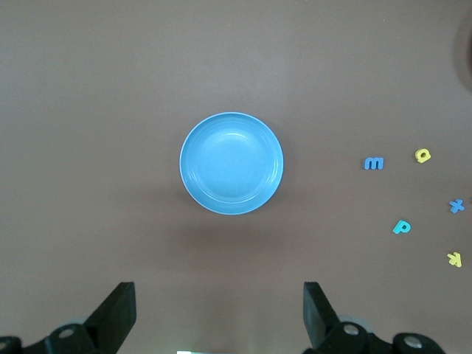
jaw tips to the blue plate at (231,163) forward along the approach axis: 40.1 centimetres
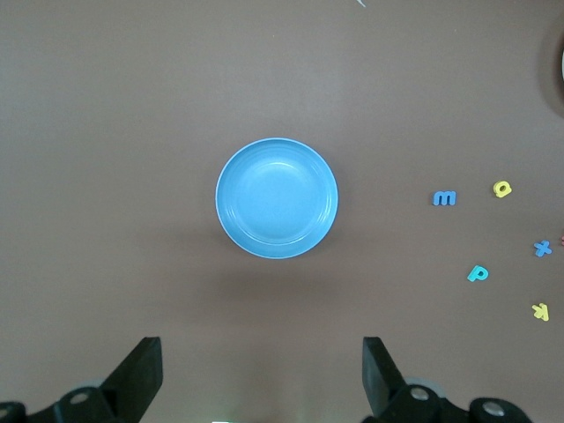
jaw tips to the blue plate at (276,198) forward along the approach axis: 40.8 centimetres
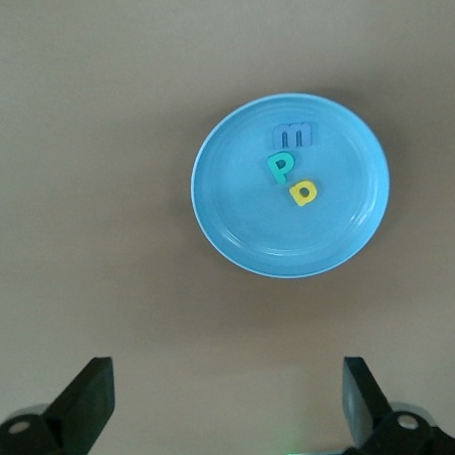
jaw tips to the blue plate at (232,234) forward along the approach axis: 25.9 centimetres
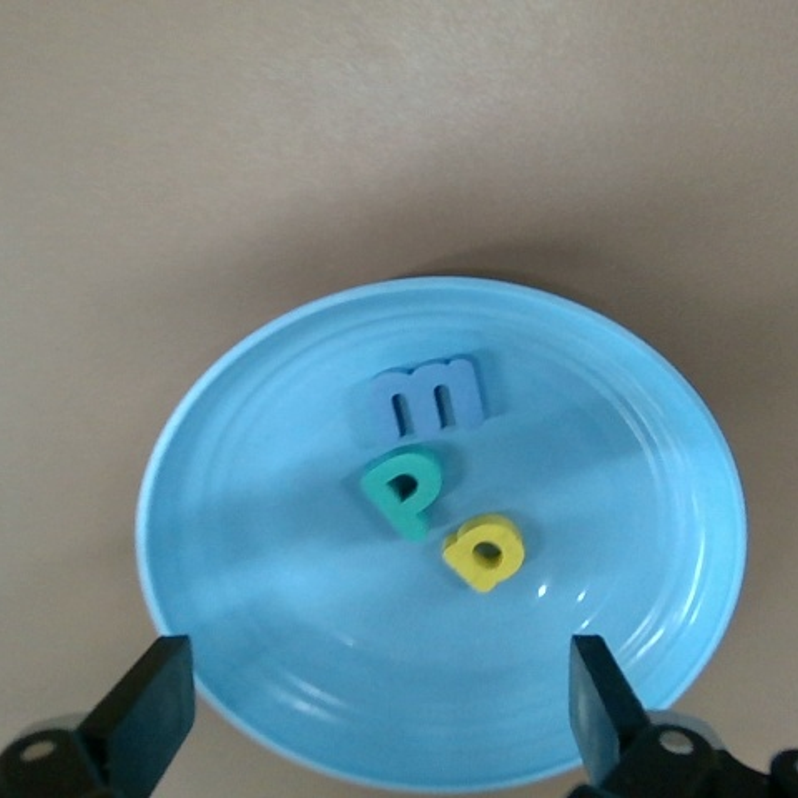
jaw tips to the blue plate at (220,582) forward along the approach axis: 5.9 centimetres
